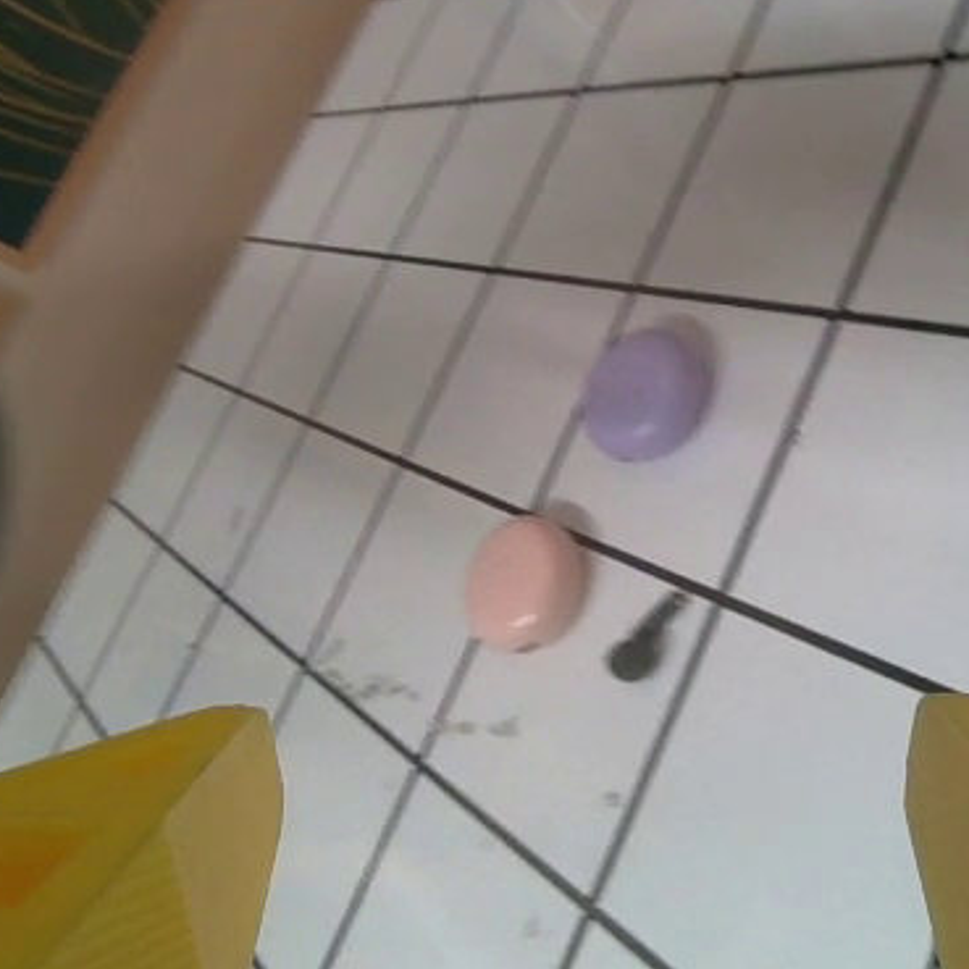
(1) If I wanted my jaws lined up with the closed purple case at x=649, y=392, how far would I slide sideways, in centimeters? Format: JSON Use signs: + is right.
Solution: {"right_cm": 2.5}
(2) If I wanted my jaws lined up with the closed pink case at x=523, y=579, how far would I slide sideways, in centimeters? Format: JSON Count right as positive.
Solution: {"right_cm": -1.9}
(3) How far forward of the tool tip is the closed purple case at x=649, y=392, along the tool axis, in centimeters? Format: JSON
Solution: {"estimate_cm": 25.2}
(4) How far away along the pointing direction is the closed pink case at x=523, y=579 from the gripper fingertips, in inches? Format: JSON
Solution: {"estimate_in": 8.8}
